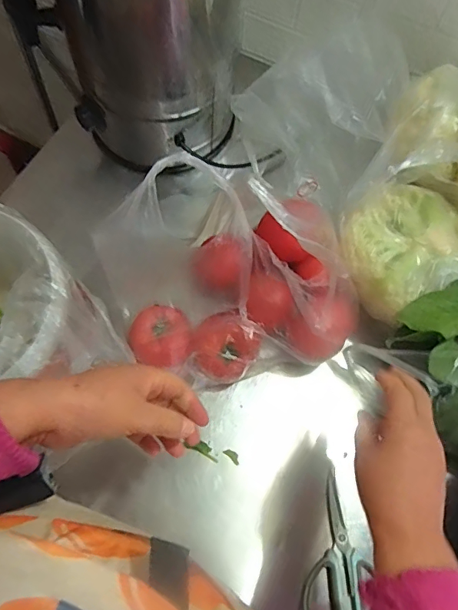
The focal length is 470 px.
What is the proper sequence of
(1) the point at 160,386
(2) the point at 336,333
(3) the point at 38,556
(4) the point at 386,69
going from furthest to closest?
(4) the point at 386,69, (2) the point at 336,333, (1) the point at 160,386, (3) the point at 38,556

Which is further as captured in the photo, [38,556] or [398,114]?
[398,114]

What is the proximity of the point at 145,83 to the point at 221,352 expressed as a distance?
1.293 feet

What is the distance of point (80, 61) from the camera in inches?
25.94

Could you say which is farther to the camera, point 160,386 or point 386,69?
point 386,69

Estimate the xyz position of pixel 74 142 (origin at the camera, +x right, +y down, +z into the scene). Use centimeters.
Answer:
(-26.5, -27.9, 79.9)

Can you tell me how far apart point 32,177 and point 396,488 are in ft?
2.343

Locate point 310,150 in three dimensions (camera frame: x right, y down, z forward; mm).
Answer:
(132, -252, 759)

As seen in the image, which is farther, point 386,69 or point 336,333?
point 386,69

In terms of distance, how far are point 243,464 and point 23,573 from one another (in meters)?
0.402

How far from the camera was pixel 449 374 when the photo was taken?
0.522m

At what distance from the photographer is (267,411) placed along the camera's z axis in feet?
2.062

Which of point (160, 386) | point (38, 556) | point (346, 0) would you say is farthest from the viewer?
point (346, 0)

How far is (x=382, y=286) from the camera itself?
1.932 ft

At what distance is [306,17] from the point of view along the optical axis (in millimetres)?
751

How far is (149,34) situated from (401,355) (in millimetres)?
511

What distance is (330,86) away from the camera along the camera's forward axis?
62.0 cm

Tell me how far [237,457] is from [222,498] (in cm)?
5.3

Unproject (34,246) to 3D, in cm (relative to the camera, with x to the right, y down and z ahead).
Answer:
(-21.4, -6.5, 51.2)

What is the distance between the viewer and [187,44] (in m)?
0.600

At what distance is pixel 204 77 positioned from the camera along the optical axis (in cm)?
64.4

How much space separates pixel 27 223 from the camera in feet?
1.747

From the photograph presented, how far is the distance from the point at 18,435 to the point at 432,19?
0.751 metres
